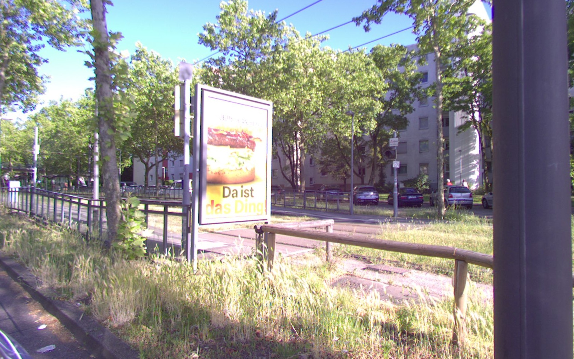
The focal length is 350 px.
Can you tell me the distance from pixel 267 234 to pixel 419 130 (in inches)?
1520

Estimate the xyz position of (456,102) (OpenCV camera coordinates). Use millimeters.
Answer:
(14490, -6390, 29788)

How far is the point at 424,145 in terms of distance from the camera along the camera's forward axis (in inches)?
1709

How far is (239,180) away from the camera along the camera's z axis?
5.46 m

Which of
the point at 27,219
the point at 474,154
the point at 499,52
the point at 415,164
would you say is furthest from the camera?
the point at 415,164

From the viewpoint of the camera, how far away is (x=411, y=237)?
868 cm

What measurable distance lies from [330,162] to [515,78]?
4293cm

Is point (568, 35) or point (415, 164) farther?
point (415, 164)

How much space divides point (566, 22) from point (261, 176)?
464 centimetres

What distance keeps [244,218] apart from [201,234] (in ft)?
16.3

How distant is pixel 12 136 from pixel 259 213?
7669 centimetres

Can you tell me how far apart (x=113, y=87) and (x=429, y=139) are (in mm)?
42774

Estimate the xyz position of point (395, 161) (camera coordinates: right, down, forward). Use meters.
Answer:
(14.07, -2.22, 45.43)

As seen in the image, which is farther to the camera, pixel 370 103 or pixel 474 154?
pixel 474 154

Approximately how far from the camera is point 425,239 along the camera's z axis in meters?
8.30

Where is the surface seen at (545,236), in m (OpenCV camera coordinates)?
(6.60, 1.41, 8.86)

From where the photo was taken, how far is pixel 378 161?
42.2 m

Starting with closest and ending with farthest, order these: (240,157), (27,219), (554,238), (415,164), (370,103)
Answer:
(240,157) → (554,238) → (27,219) → (370,103) → (415,164)

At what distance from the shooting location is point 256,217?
5698 mm

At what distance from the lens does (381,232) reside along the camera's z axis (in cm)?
1043

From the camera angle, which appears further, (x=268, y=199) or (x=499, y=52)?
(x=268, y=199)

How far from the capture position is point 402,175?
44983 millimetres

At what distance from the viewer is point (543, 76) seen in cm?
159
